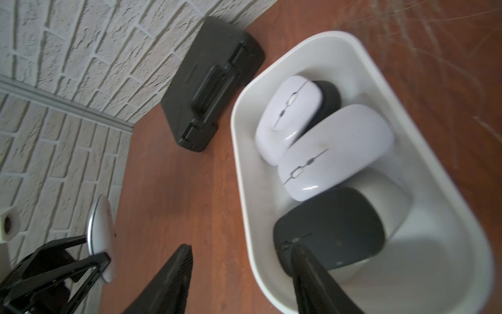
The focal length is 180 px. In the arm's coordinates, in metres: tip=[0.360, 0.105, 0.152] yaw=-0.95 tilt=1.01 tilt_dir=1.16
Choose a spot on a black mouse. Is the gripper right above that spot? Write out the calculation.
Black mouse: pixel (331, 229)
Where the gripper would land: (243, 254)
Gap right in the image ≈ 0.025 m
Gap up in the image ≈ 0.011 m
Image right, in the arm's axes = (cos(yaw), sin(yaw)) = (cos(-0.95), sin(-0.95)) = (0.582, -0.813)
Image up, in the arm's axes = (-sin(yaw), cos(yaw)) = (0.813, 0.582)
Move = gap right × image right + gap up × image up = 0.025 × (0.582, -0.813) + 0.011 × (0.813, 0.582) = (0.023, -0.014) m
Target = tip + move = (0.360, 0.105) + (0.023, -0.014) = (0.383, 0.091) m
Distance to move = √(0.023² + (-0.014)²) = 0.027 m
Lined up (within 0.02 m)? 0.027 ≥ 0.02, so no
